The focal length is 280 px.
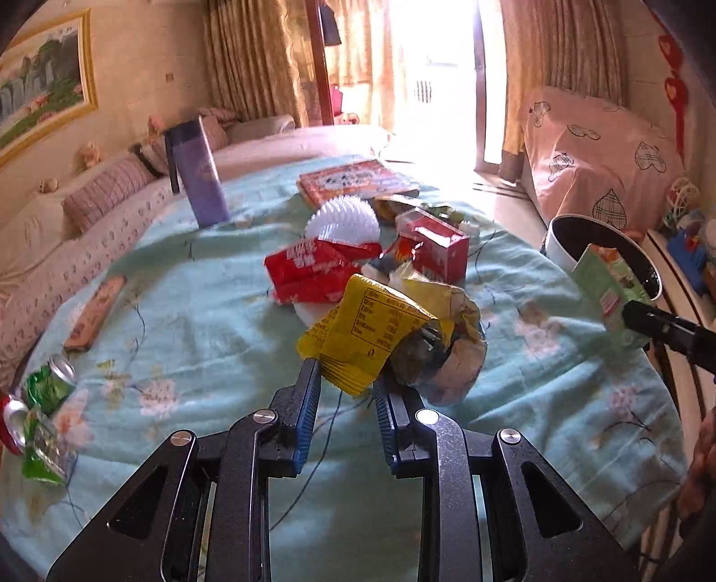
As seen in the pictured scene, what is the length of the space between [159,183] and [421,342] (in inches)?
78.84

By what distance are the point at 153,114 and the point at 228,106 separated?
78.6cm

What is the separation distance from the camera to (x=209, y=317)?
260mm

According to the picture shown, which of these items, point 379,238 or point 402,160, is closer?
point 379,238

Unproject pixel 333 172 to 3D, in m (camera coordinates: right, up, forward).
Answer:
(-0.042, 0.215, 0.472)

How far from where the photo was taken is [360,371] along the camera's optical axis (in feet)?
0.35

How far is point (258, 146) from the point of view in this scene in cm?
159.4

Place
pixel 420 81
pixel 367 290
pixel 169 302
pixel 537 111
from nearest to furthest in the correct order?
pixel 367 290
pixel 169 302
pixel 537 111
pixel 420 81

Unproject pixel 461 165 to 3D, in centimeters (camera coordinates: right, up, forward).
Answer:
(93.0, 111.5, 217.7)

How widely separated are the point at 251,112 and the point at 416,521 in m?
2.89

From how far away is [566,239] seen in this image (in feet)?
1.10

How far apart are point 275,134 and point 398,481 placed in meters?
2.31

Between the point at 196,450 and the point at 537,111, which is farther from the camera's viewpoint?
the point at 537,111

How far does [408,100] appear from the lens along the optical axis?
2.82 metres

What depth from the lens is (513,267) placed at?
0.28m

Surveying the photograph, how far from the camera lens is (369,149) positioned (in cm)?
159.9

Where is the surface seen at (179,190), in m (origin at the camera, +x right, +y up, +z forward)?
(-0.272, 0.156, 0.343)

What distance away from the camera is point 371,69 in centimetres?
266.9

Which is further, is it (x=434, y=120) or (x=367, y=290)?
(x=434, y=120)

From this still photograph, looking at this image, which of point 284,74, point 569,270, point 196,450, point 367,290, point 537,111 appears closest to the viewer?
point 196,450

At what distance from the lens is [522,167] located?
1649 mm

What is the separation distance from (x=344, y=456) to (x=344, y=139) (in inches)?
63.64

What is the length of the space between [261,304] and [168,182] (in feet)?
5.52
